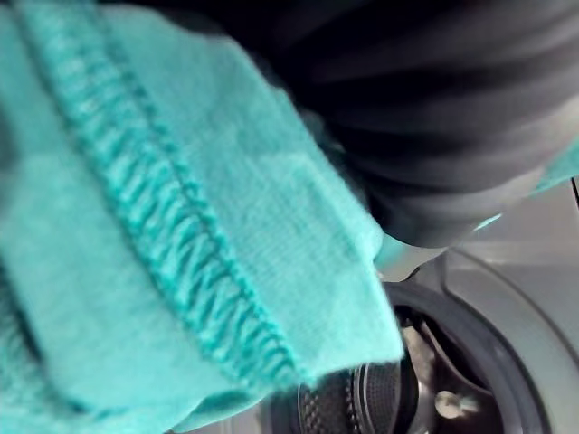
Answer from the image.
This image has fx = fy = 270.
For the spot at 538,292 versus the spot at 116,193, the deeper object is the spot at 538,292.
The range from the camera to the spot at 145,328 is 5.1 cm.
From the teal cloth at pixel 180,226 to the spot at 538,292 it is 32.0 cm.
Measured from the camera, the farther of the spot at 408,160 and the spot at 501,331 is the spot at 501,331.
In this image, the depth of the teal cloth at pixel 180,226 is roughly 5.4 cm.
